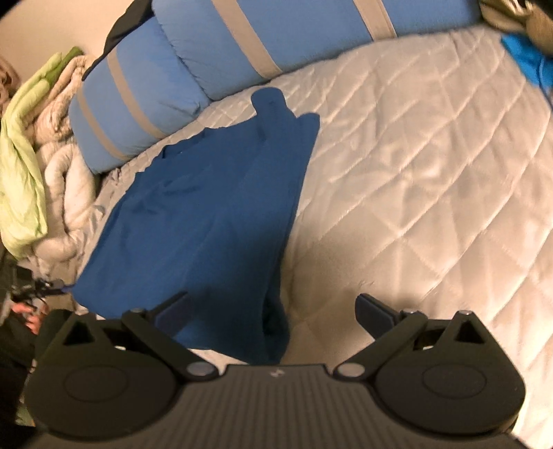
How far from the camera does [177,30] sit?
0.38m

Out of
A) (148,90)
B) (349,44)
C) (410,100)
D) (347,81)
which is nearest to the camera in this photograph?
(410,100)

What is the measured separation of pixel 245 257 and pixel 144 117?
590 millimetres

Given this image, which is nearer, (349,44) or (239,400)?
(239,400)

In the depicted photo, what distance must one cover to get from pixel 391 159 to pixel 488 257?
12.1cm

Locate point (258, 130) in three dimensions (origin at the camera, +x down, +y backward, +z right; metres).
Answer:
(-0.146, -0.345, -0.024)

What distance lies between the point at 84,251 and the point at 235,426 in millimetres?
849

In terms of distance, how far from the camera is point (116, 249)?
38.4cm

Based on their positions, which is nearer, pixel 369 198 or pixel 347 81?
pixel 369 198

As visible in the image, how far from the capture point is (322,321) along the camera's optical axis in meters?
0.18

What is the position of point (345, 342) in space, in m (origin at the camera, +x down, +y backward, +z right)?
(0.074, -0.161, 0.048)

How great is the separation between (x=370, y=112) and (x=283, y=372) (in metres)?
0.28

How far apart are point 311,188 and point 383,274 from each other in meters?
0.11

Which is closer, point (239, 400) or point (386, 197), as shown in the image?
point (239, 400)

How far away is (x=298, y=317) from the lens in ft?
0.62

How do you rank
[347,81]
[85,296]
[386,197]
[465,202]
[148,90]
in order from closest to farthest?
[465,202]
[386,197]
[347,81]
[85,296]
[148,90]

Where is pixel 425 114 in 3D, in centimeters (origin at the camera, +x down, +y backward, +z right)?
(-11.7, -20.3, 14.7)

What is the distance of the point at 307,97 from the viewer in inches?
13.43

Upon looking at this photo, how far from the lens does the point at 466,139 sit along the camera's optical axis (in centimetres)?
16.9

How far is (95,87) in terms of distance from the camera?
526mm

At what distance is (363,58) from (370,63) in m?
0.02

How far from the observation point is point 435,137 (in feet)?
0.62

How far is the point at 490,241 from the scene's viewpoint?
0.13 m
